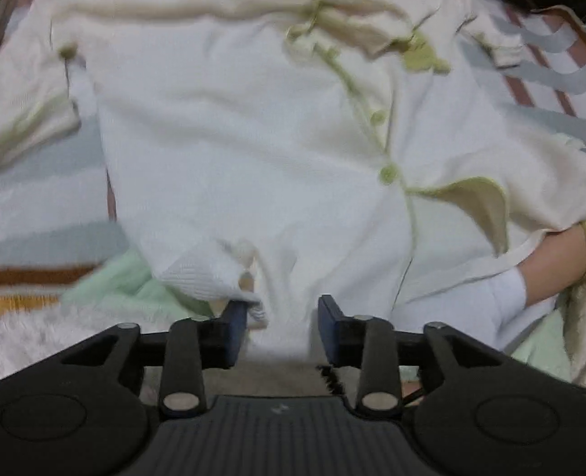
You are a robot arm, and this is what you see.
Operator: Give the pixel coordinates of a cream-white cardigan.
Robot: (238, 136)
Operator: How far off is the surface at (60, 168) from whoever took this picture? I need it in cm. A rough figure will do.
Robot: About 27 cm
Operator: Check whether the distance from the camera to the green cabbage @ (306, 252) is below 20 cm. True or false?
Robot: I don't see a green cabbage.
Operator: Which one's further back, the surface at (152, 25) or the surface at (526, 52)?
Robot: The surface at (526, 52)
